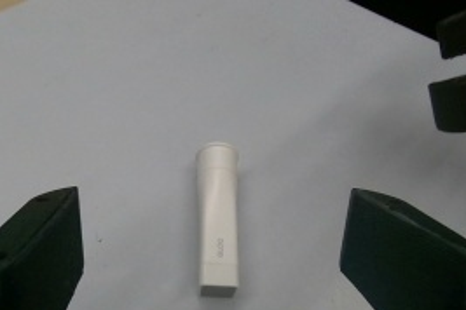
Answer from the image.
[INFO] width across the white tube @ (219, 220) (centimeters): 2
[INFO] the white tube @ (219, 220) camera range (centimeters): 20
